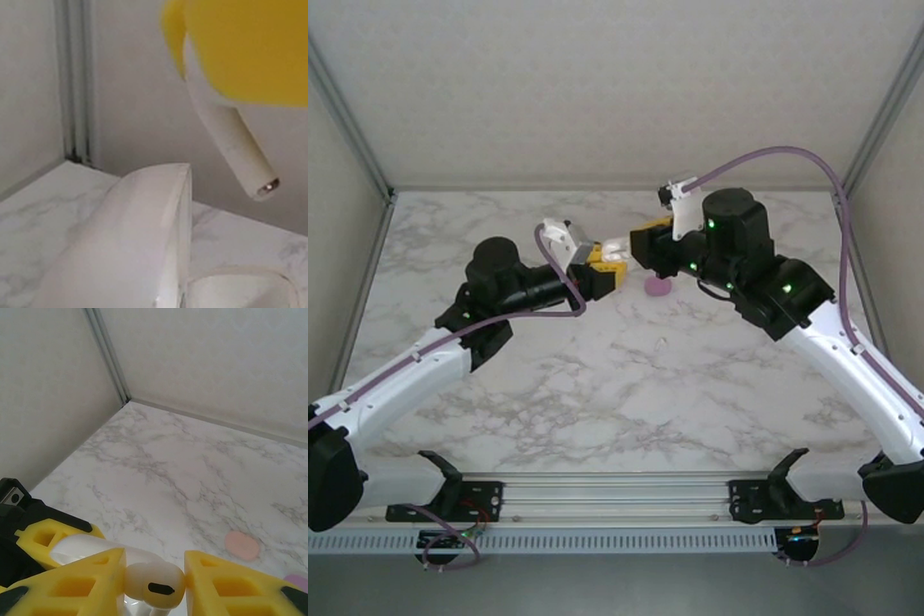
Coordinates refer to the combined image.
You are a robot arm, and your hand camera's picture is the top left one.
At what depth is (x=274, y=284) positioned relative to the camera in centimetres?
8.6

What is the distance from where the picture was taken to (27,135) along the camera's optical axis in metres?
0.823

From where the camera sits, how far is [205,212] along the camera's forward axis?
2.430 ft

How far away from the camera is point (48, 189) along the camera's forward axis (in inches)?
30.84

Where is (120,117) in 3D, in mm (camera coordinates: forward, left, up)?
(864, 46, 52)

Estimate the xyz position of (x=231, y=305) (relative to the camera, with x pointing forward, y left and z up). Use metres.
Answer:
(0.084, -0.011, -0.022)

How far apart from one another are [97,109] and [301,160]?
312 millimetres

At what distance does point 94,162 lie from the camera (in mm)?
912

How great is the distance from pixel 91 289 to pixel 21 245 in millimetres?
637

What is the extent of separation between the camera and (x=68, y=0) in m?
0.801

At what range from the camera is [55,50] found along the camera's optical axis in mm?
827

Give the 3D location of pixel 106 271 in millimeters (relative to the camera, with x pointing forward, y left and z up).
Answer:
(59, 5, -12)

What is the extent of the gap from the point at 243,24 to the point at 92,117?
0.814 m

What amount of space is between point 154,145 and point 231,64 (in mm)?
772

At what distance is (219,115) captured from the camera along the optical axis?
9.8 centimetres

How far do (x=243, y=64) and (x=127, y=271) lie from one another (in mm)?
33

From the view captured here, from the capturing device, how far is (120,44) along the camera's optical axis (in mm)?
820
